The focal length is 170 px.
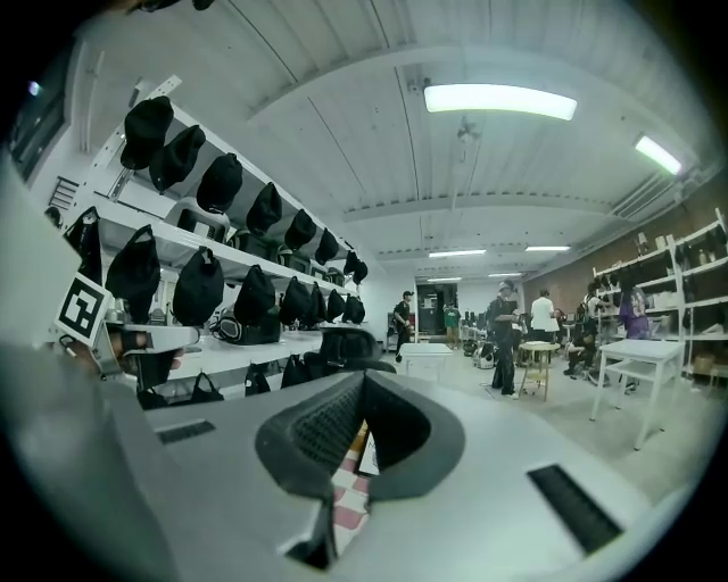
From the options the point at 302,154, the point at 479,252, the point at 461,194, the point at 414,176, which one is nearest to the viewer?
the point at 302,154

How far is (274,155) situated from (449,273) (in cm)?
440.6

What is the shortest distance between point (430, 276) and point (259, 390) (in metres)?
4.481

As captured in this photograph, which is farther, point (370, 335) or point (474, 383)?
point (474, 383)

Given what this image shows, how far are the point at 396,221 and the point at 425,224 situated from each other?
56.8 centimetres

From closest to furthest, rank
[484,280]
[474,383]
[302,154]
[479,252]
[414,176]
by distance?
[302,154] → [414,176] → [474,383] → [479,252] → [484,280]

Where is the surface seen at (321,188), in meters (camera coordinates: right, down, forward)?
(-0.565, -1.377, 2.112)

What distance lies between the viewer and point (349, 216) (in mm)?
2689

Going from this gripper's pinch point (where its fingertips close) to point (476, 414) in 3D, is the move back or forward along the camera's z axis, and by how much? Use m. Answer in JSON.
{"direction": "back", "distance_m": 0.054}

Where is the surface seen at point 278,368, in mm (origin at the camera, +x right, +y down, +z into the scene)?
(-1198, 1136, 2155)

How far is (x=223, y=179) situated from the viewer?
43.2cm

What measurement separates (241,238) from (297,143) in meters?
1.385

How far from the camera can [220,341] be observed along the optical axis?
0.742 m

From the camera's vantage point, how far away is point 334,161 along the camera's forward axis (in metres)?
1.684

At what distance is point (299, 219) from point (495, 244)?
4356 millimetres

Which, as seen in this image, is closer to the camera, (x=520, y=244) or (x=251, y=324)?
(x=251, y=324)

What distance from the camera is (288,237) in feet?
2.868

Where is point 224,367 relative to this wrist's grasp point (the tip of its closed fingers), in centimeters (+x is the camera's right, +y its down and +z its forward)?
(-50.1, 23.8, 39.0)

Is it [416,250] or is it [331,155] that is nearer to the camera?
[331,155]

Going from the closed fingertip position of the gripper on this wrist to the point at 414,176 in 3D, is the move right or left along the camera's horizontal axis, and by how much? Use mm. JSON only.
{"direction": "right", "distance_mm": 656}

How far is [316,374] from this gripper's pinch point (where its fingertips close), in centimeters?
84.9

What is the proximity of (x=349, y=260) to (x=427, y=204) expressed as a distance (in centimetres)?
161.3

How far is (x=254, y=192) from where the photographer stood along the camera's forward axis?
748 millimetres

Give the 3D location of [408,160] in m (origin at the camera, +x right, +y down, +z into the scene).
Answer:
(0.520, -1.445, 1.636)

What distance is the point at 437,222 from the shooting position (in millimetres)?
2840

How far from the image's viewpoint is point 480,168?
156.1cm

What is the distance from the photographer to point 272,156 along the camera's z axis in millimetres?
1487
